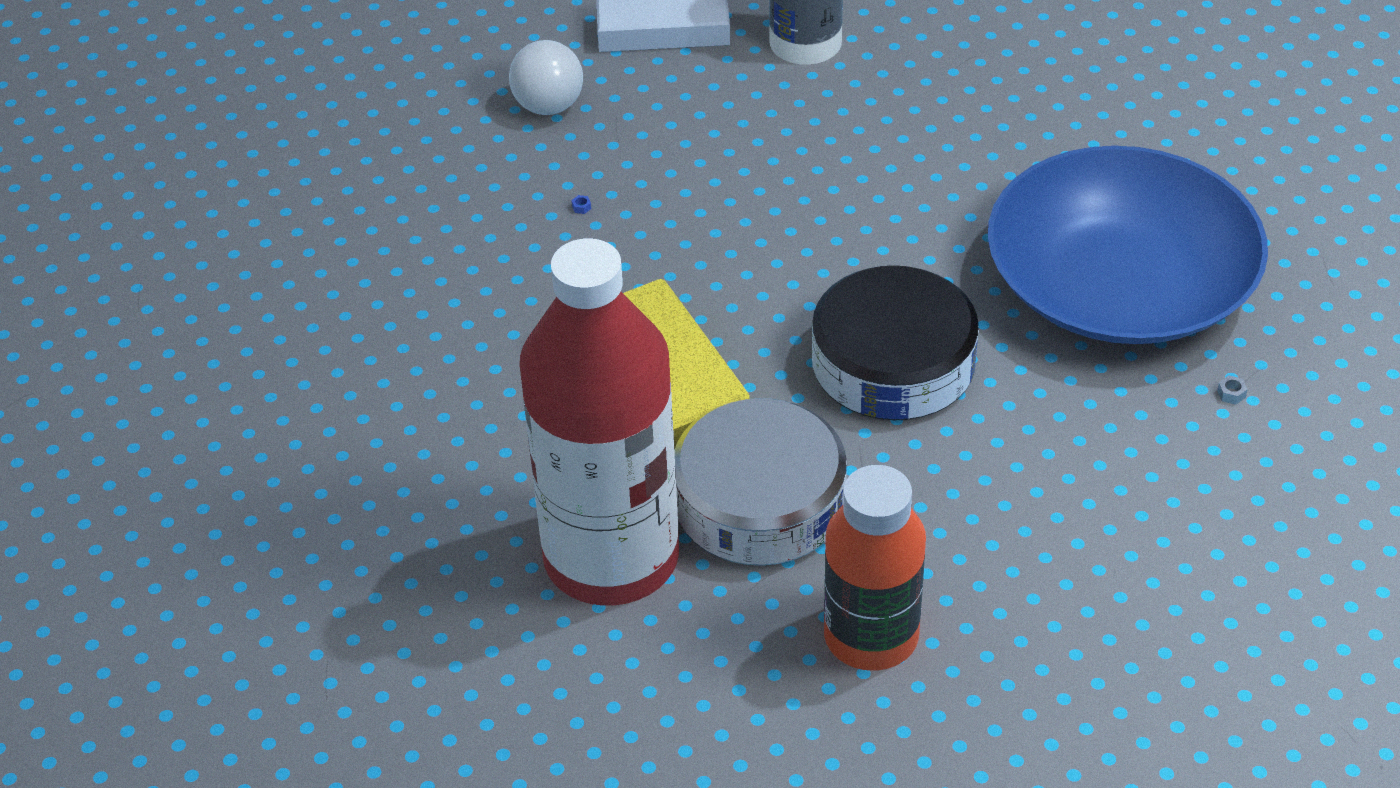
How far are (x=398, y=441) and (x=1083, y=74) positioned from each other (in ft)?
1.544

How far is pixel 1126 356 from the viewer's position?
1235 mm

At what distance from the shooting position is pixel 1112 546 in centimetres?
115.0

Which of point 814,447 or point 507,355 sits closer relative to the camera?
point 814,447

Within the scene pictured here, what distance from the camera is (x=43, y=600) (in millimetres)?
1144

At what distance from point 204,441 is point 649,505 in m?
0.262

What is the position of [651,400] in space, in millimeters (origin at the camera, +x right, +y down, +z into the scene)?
(-21, 3, 1044)

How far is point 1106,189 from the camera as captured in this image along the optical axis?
51.15 inches

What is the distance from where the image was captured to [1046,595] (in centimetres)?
113.0

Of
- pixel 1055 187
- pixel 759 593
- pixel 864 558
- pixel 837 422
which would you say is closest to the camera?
pixel 864 558

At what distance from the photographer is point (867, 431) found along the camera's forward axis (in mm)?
1204

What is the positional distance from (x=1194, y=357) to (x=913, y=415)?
0.156 metres

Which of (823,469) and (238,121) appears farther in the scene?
(238,121)

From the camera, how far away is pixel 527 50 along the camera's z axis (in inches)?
53.29

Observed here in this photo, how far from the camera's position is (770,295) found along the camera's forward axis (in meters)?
1.272

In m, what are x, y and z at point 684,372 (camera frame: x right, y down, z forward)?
(-0.008, -0.011, 1.201)

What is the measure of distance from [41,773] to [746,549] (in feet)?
1.121

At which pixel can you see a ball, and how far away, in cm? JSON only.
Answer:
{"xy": [546, 77], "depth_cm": 134.6}
